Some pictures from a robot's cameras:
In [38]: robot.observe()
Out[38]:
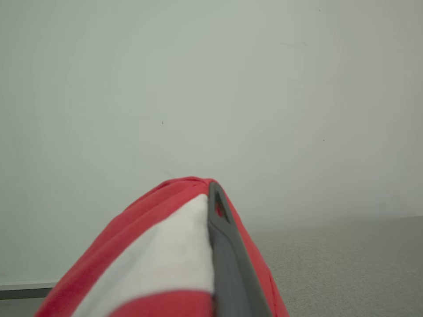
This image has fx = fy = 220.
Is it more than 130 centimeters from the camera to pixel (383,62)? No
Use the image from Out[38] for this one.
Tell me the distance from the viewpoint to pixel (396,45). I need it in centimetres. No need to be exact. 71 centimeters
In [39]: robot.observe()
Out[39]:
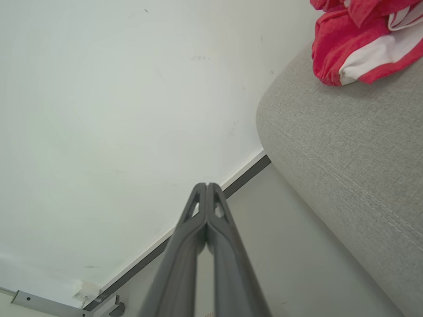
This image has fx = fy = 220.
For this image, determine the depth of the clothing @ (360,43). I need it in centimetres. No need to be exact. 22 centimeters
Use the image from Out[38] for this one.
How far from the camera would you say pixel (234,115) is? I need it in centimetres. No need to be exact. 67 centimeters
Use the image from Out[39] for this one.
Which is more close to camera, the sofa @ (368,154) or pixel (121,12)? The sofa @ (368,154)
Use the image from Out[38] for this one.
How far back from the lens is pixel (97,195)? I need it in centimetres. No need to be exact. 65 centimeters
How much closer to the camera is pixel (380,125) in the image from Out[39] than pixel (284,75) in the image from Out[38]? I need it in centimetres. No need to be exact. 47 centimeters
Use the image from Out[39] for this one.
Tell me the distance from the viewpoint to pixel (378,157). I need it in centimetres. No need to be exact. 19 centimeters
